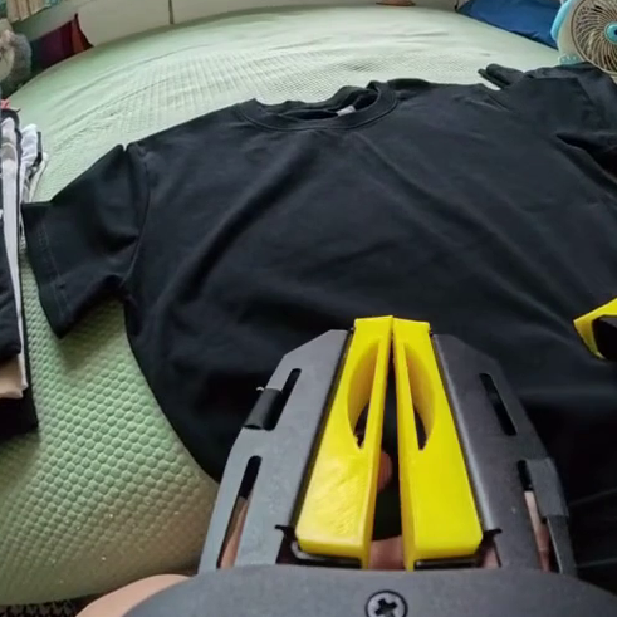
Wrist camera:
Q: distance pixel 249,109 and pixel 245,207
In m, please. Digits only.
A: 0.214
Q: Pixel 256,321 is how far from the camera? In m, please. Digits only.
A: 0.256
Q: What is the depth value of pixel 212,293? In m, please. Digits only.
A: 0.277
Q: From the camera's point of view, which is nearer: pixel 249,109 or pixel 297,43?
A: pixel 249,109
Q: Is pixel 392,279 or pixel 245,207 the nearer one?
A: pixel 392,279
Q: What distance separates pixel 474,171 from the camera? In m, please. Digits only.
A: 0.339
